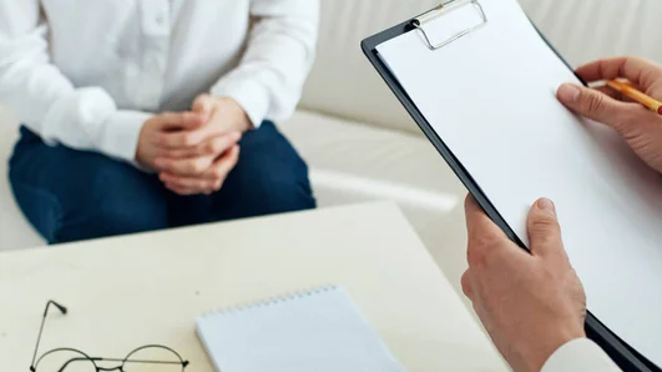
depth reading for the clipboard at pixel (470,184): 83.9 cm
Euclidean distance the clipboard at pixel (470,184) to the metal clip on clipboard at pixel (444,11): 12.9 cm
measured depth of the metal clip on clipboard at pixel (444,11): 87.7 cm
